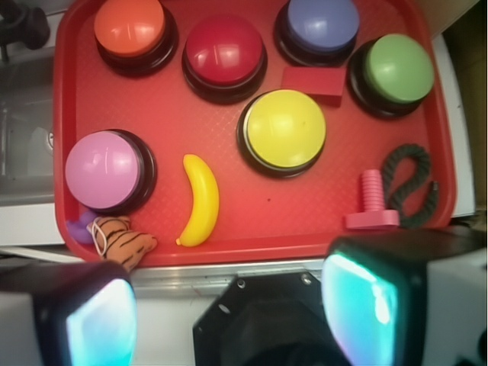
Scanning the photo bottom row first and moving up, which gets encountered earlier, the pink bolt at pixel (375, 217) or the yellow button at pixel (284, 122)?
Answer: the pink bolt
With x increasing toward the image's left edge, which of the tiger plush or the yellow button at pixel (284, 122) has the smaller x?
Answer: the yellow button
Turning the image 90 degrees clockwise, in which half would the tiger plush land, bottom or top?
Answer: top
